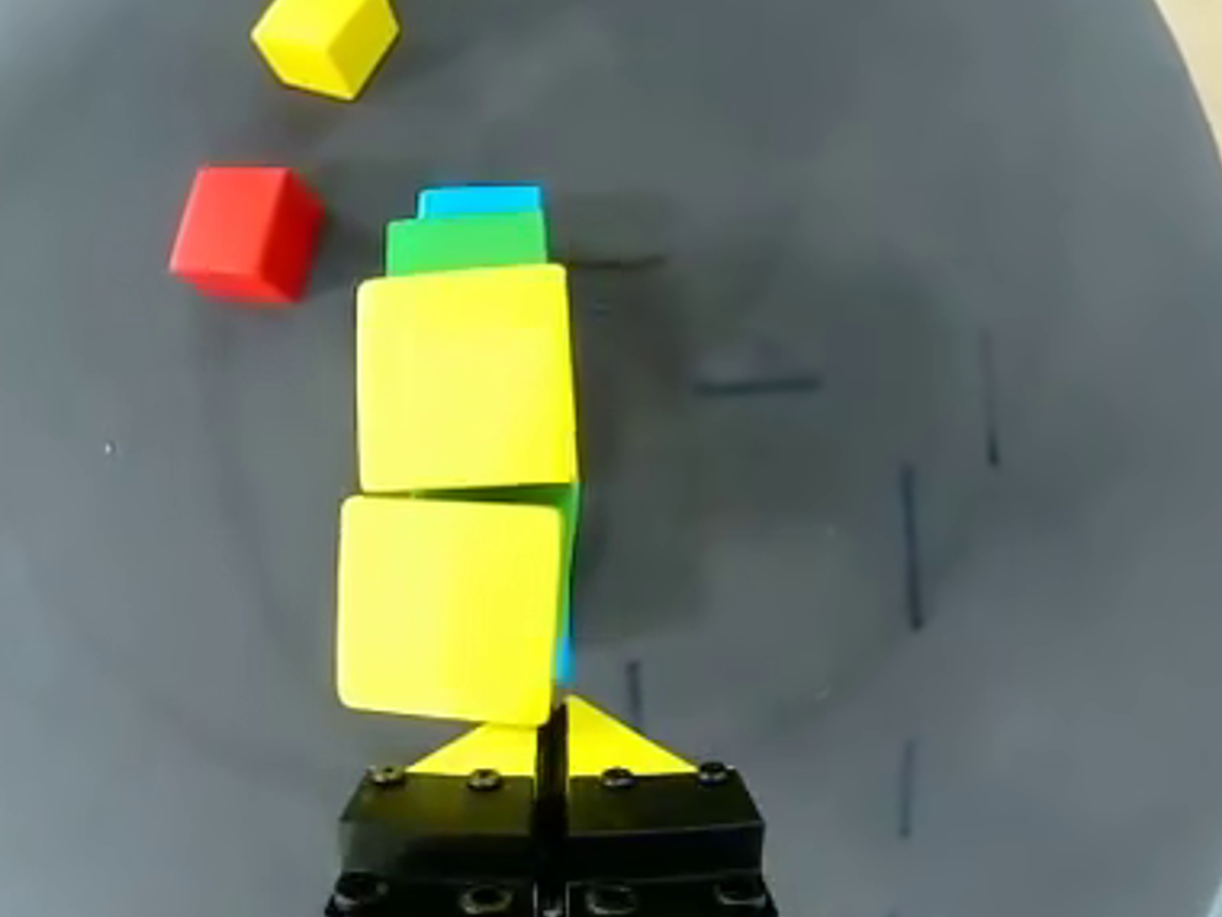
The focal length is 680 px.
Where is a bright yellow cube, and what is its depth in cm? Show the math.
Location: (467, 403)
Edge pixels: (456, 276), (471, 488)
Span in the image = sqrt((471 - 456)^2 + (488 - 276)^2) = 213 px
Actual span: about 2.9 cm
Depth = focal length * actual span / span in the image = 680 * 2.9 / 213 = 9.3 cm
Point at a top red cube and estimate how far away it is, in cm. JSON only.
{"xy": [252, 217], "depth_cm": 15.3}
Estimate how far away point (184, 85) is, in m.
0.18
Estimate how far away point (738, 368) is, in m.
0.18
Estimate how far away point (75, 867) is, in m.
0.17
